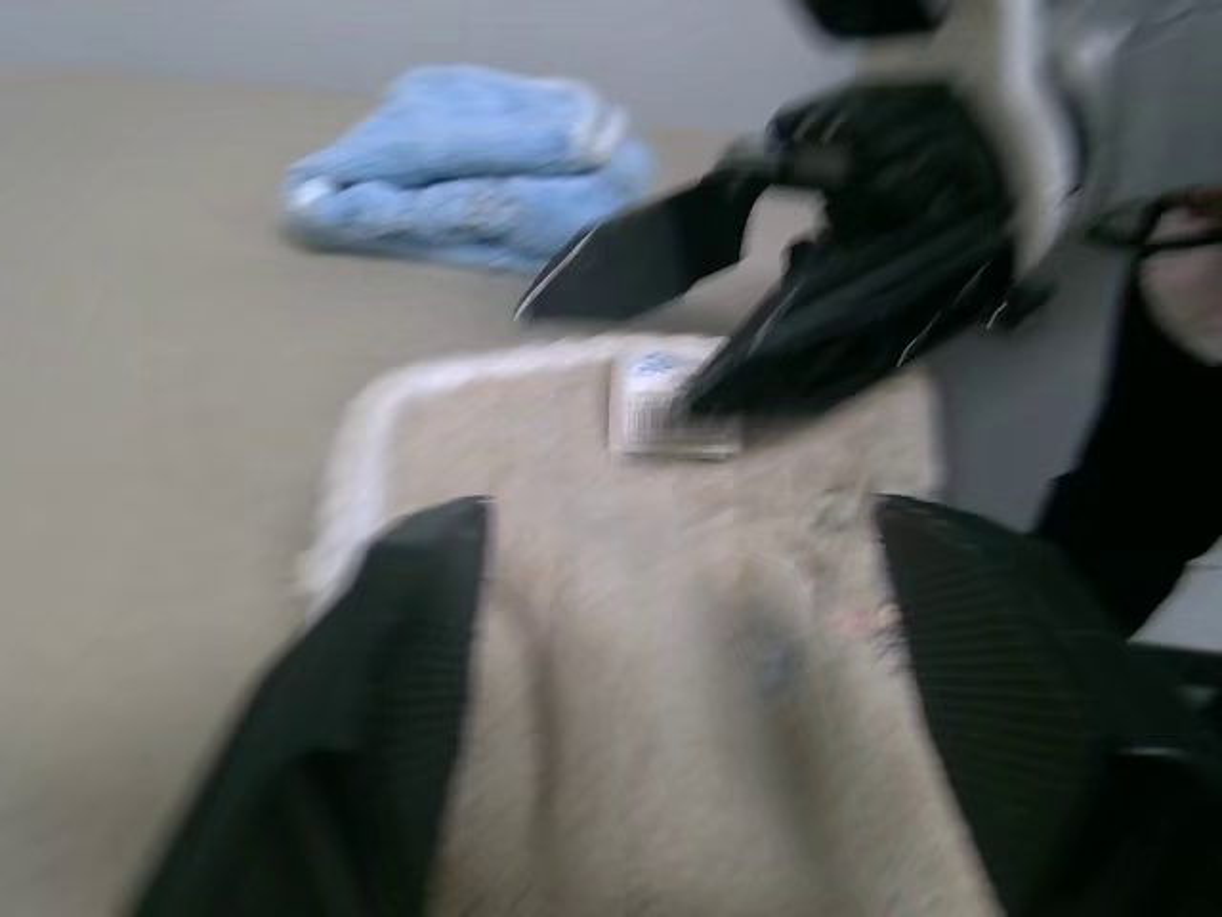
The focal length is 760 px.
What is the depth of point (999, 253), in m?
0.15
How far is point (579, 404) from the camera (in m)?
0.16
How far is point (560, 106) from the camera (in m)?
0.38
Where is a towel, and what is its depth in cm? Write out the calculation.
Location: (482, 167)
Opposite edges: (326, 148), (646, 187)
Apparent size = √((646 − 326)² + (187 − 148)²) = 322 px
Real size ≈ 15.0 cm
Distance = focal length × real size ÷ apparent size = 760 × 15.0 ÷ 322 = 35.4 cm
